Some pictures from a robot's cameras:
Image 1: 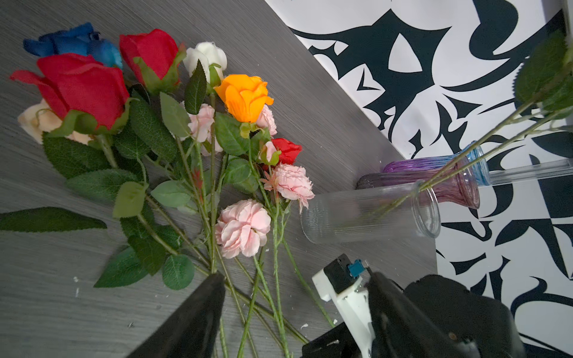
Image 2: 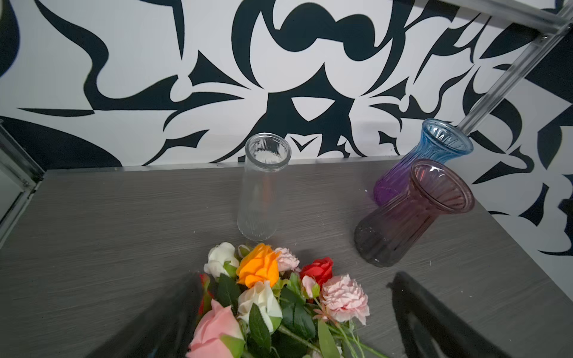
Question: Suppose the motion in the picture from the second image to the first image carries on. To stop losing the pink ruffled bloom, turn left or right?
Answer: Left.

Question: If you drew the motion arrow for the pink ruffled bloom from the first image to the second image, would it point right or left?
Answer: Right.

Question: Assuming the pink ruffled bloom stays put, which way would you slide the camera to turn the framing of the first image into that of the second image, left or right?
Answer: Left.

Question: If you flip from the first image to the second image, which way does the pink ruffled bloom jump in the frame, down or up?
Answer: Down.

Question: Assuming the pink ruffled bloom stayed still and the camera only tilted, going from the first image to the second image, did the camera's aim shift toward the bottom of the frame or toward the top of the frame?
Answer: Toward the top of the frame.

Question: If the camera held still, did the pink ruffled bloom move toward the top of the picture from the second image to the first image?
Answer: Yes.

